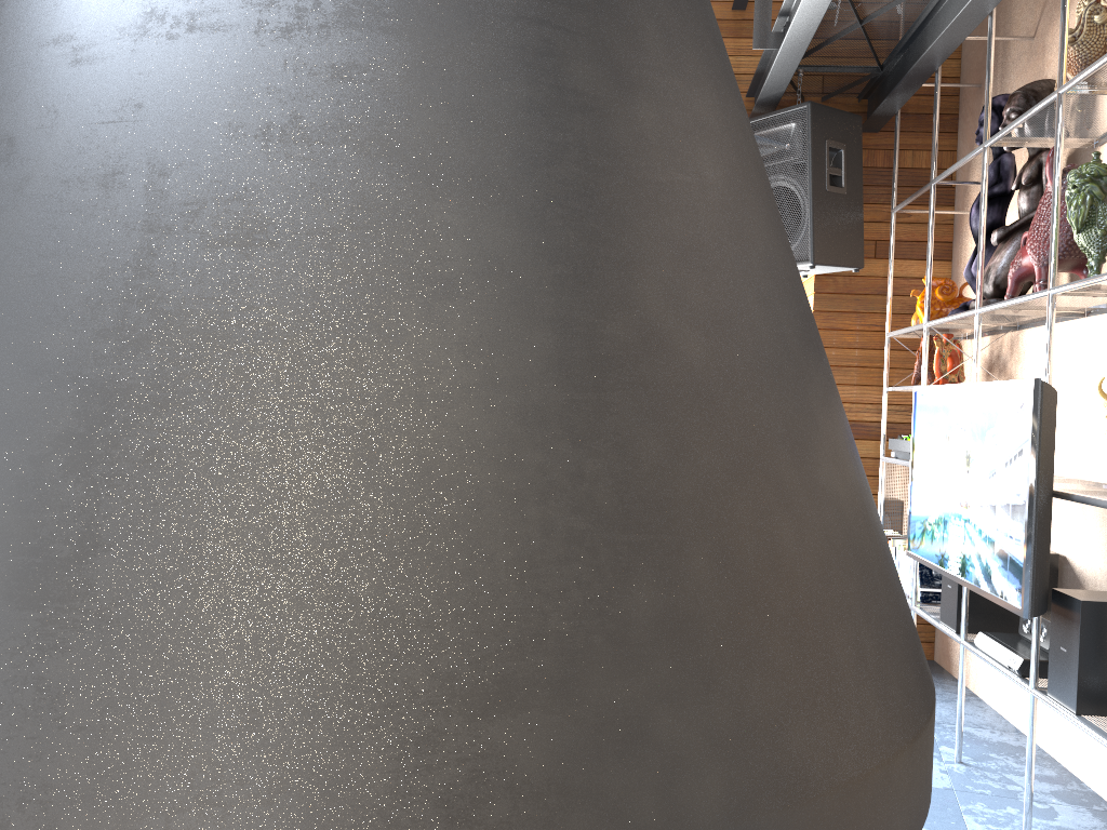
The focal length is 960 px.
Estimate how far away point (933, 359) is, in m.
4.167
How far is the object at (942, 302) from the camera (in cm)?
399.4
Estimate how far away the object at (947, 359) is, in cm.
402.4
